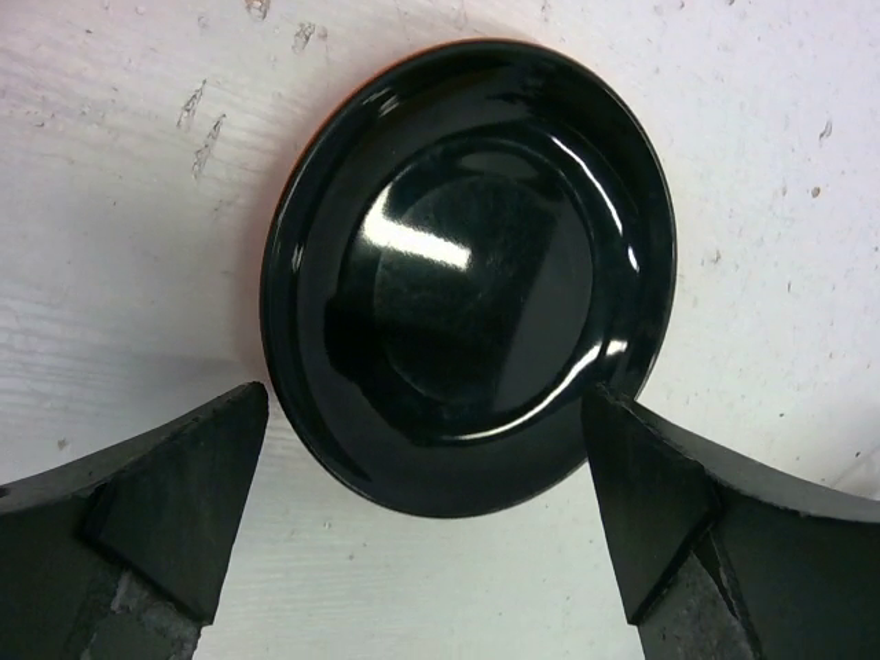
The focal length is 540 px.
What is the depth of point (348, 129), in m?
0.139
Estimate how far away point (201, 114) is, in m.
0.143
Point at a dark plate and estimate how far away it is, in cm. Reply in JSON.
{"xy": [469, 264], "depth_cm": 18.0}
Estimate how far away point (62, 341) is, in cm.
14.2
